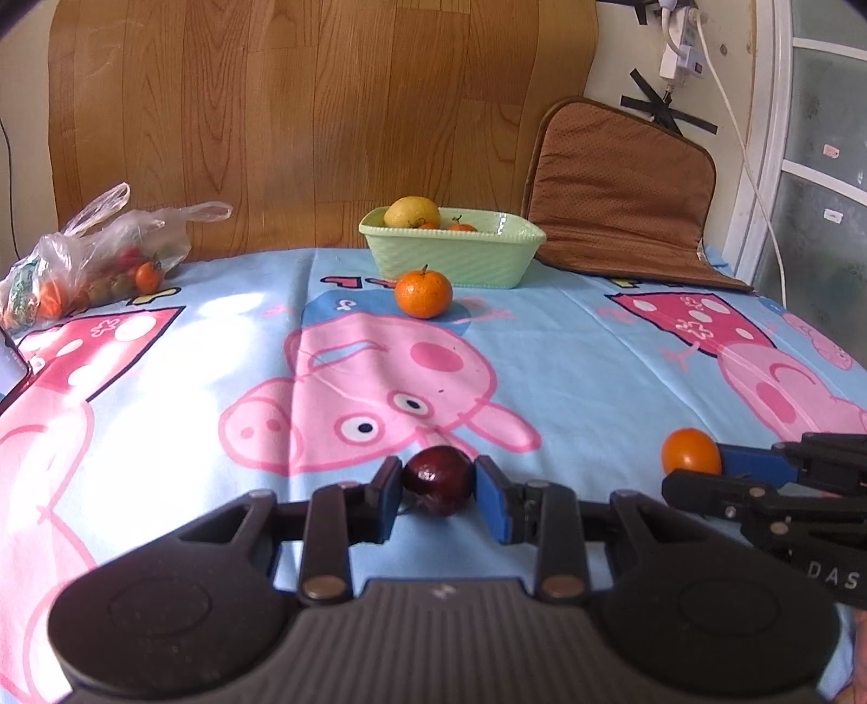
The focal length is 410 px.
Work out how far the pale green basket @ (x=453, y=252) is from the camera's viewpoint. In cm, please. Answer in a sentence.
Seen from the camera, the pale green basket @ (x=453, y=252) lies at a depth of 34.0 cm.
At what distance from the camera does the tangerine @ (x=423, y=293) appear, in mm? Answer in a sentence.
Seen from the camera, the tangerine @ (x=423, y=293) lies at a depth of 284 mm.
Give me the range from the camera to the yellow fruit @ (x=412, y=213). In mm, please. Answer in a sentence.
Along the camera's viewing axis, the yellow fruit @ (x=412, y=213) is 411 mm out.
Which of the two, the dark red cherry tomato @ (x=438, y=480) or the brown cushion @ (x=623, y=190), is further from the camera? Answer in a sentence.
In this photo, of the dark red cherry tomato @ (x=438, y=480) and the brown cushion @ (x=623, y=190), the more distant one is the brown cushion.
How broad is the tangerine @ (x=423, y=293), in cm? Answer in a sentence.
The span of the tangerine @ (x=423, y=293) from edge to edge is 4.1 cm.
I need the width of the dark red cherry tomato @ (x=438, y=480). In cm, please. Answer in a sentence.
In reality, the dark red cherry tomato @ (x=438, y=480) is 2.4 cm wide.
